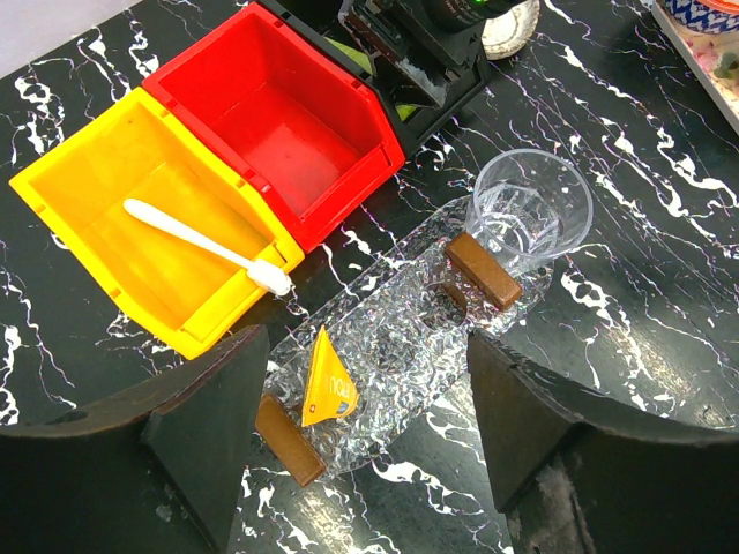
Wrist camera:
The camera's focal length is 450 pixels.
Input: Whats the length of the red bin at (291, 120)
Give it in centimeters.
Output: 18.4
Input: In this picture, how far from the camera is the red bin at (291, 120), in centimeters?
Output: 43.3
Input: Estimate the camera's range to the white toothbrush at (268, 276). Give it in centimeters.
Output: 32.9
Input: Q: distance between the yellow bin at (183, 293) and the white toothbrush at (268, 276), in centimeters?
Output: 9.9
